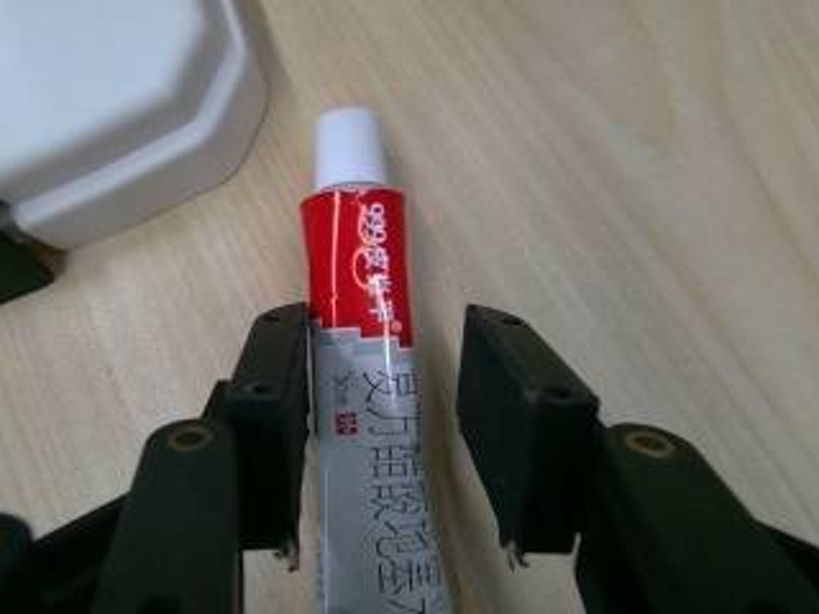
the white lid at (351, 162) breadth: 0.5 in.
